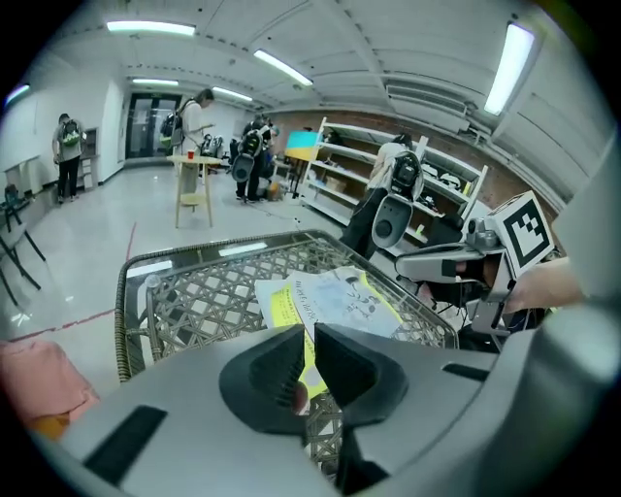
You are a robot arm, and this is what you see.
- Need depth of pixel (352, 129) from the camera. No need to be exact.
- 2.19 meters from the camera.
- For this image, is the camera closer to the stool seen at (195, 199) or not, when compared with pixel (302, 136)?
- Yes.
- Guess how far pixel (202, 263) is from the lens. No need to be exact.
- I'd estimate 0.27 meters.
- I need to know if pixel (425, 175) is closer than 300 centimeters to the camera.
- Yes.
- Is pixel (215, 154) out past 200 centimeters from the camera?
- Yes.
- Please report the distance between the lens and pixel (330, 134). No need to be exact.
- Somewhere near 2.49 meters.
